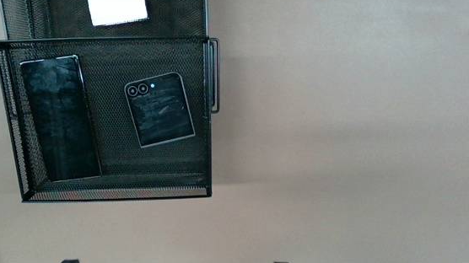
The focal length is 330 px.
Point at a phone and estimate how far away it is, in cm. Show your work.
Position in the image: (53, 80)
Edge pixels: (48, 59), (74, 178)
Size in pixels = sqrt((74 - 48)^2 + (178 - 59)^2) = 122 px
Actual size ≈ 16.3 cm
Distance = focal length * actual size / size in pixels = 330 * 16.3 / 122 = 44.1 cm
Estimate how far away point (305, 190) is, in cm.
59.4
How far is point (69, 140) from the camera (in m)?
0.44
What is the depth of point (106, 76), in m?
0.41
